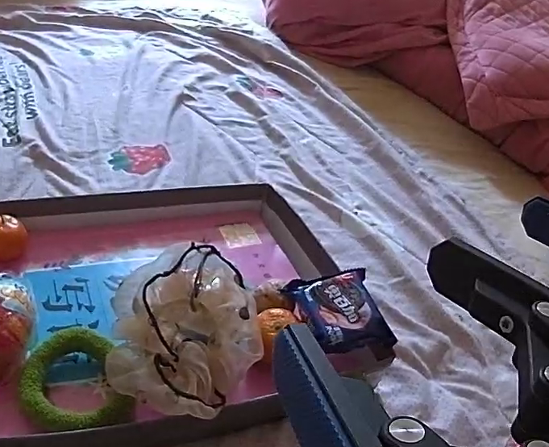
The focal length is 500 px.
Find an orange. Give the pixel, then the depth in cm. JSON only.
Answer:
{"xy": [5, 237], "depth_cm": 34.7}

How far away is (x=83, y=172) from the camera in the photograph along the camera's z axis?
18.94 inches

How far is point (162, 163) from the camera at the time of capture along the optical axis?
531 millimetres

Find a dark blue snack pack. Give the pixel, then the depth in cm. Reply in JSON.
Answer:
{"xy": [339, 312], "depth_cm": 33.8}

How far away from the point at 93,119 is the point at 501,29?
0.74 m

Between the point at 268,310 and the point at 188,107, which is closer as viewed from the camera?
the point at 268,310

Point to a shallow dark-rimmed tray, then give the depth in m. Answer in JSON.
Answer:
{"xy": [118, 433], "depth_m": 0.246}

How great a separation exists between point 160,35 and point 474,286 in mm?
814

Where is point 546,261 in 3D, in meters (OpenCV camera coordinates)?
(0.345, 0.048, 0.556)

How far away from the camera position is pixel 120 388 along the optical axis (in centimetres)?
25.1

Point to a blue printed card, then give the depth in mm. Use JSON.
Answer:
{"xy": [81, 292], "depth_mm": 354}

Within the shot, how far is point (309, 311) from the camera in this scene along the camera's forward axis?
334 mm

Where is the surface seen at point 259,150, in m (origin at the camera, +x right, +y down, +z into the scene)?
(-0.016, -0.087, 0.598)

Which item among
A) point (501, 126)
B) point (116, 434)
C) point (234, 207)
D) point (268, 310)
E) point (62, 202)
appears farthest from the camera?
point (501, 126)

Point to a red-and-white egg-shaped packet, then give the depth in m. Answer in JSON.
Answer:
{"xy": [1, 320], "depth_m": 0.256}

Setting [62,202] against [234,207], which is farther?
[234,207]

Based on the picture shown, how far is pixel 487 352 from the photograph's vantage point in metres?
0.41

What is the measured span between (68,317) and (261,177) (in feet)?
0.92

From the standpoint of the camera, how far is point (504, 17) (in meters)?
0.86

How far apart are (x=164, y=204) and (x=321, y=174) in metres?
0.21

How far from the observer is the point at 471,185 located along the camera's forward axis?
0.67m

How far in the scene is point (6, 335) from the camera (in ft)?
0.84

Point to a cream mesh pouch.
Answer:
[190,344]
